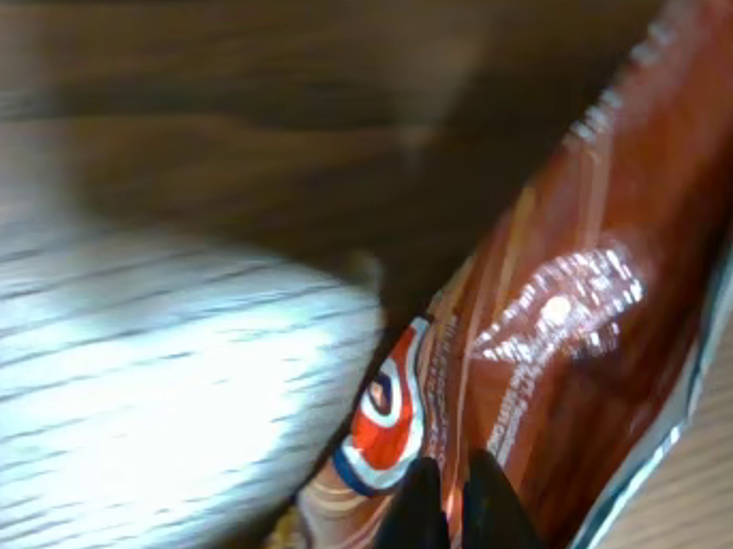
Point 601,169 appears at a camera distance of 0.113 metres.
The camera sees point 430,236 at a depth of 0.118 metres.
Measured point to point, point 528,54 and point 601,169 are 0.023 metres apart.
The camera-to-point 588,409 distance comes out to 0.120 metres.
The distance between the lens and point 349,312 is 0.121 metres.
